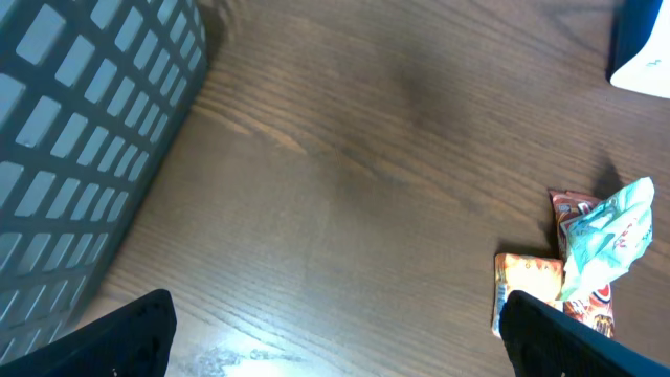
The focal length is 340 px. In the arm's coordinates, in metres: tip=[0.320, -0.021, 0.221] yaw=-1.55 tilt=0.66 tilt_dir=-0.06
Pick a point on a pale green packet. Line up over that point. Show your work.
Pale green packet: pixel (610, 231)
Spot straight below the gripper: (320, 273)
Gap right in the picture: about 0.248 m
Gap up in the picture: about 0.039 m
Picture right, in the arm's axes = (cos(yaw), sin(yaw)) = (cos(-1.55), sin(-1.55)) = (0.021, -1.000)
Picture up, in the arm's axes = (-sin(yaw), cos(yaw)) = (1.000, 0.021)
Move = gap right * picture right + gap up * picture up = 0.248 * (0.021, -1.000) + 0.039 * (1.000, 0.021) = (0.044, -0.247) m
New position = tip + move = (0.320, -0.021) + (0.044, -0.247) = (0.364, -0.268) m
Distance to move = sqrt(0.044^2 + (-0.247)^2) = 0.251 m
Lined up to begin with (within 0.02 m)? 0.251 >= 0.02, so no
